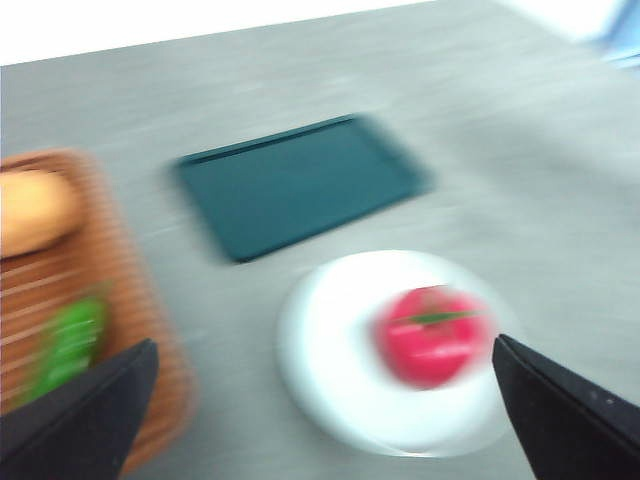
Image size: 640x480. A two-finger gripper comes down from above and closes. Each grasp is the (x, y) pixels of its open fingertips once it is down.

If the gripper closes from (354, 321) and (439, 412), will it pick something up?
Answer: No

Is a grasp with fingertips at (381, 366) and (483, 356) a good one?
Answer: Yes

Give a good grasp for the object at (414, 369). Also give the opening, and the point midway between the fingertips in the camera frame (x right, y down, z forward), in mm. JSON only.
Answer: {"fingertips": [[374, 310], [478, 374]], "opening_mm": 90, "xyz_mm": [75, 78, 353]}

